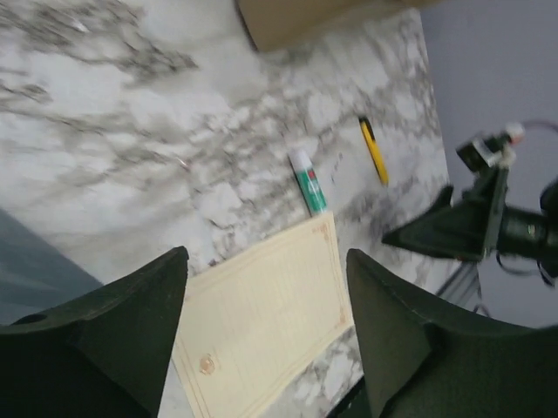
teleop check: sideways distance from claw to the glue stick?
right 2.7 cm

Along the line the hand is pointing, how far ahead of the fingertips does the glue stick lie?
18.9 cm

